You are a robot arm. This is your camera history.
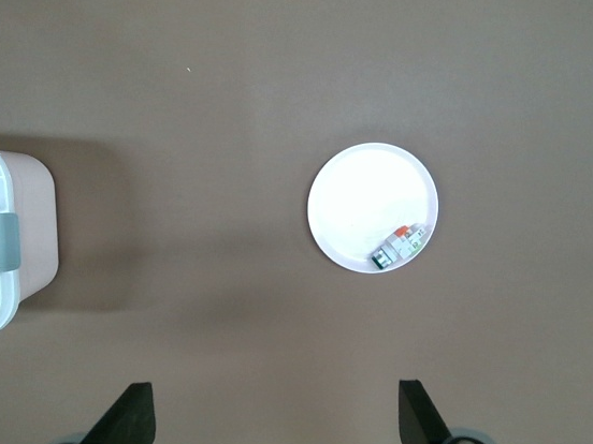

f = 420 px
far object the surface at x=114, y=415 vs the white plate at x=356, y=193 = white plate at x=356, y=193
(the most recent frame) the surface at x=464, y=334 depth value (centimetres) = 62
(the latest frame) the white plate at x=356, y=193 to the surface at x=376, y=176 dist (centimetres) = 4
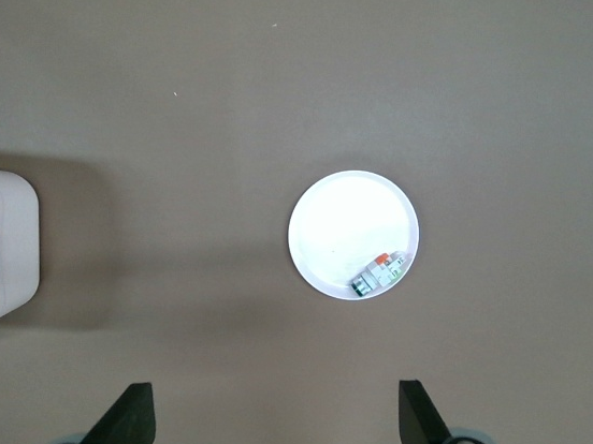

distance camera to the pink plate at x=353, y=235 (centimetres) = 60
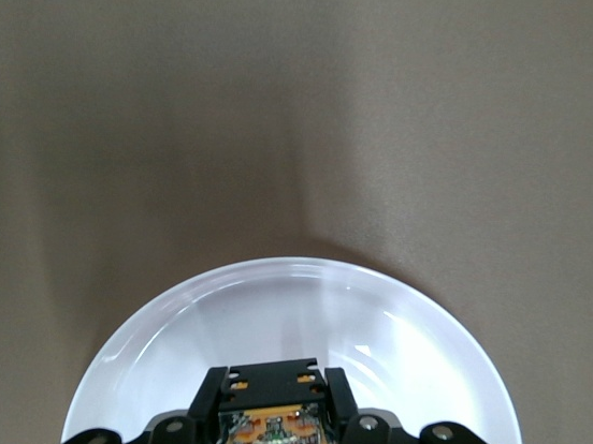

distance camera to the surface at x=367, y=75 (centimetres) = 17
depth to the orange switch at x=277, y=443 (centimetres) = 12
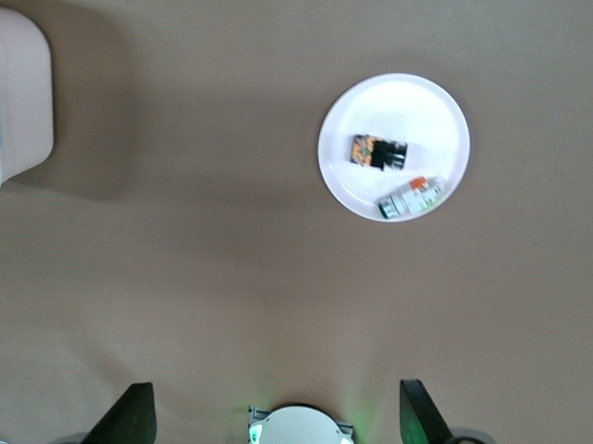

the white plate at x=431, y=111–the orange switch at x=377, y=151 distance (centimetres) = 8
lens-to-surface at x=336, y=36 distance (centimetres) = 50
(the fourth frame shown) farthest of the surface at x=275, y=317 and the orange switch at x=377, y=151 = surface at x=275, y=317
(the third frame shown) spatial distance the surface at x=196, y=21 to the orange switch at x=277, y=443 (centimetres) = 16
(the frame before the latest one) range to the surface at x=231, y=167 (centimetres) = 17
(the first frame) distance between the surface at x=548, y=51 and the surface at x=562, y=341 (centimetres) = 43
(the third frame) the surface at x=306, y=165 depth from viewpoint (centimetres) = 17
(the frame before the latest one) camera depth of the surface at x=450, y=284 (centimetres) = 17
